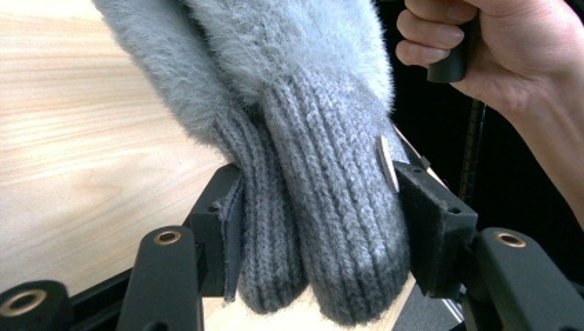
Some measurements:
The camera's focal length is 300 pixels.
Which is nearest the camera out of the grey mitten at (324,179) and the point at (46,116)? Answer: The grey mitten at (324,179)
Guess how far the point at (291,14) is from the lens. [inches] Answer: 3.4 inches
Straight-line distance, the point at (232,279) to the grey mitten at (324,179) in inches? Answer: 1.4 inches
At what distance from the camera does the point at (46,253) appear in inches? Answer: 7.1 inches
Work out how much farther the point at (435,19) lies from the camera than the point at (232,279) does. [inches] Answer: 4.1 inches
i need the depth for the point at (364,202)
[inches] Answer: 3.0 inches
